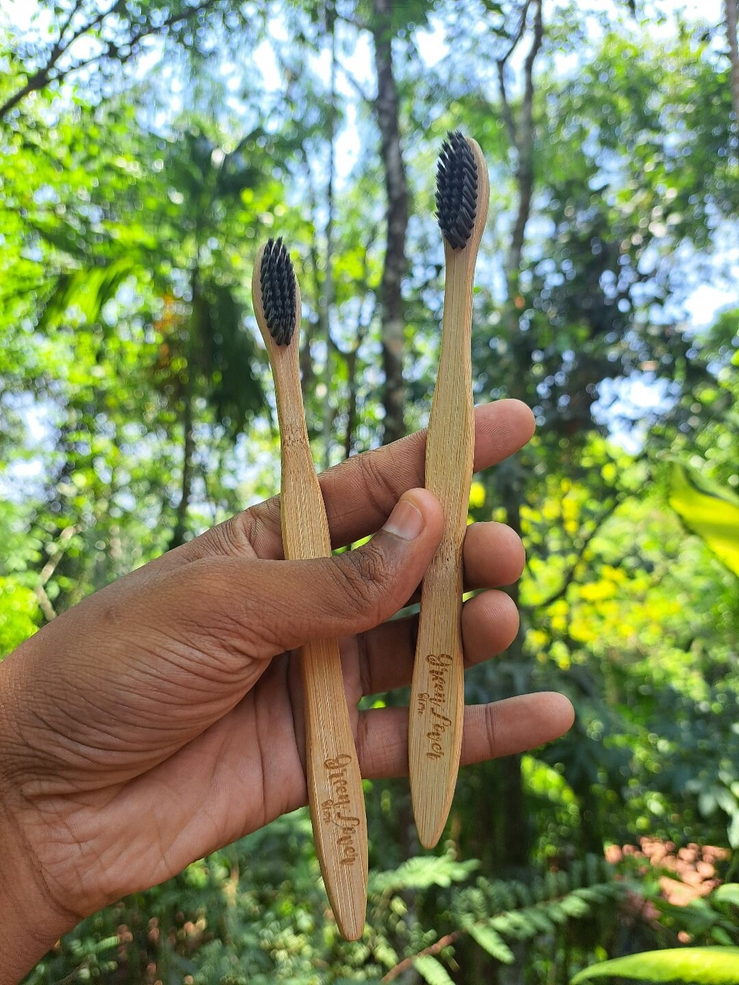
* **the bamboo toothbrush at (452, 494) camera distance:** 23.5 cm
* **the bamboo toothbrush at (452, 494) length:** 18.8 cm
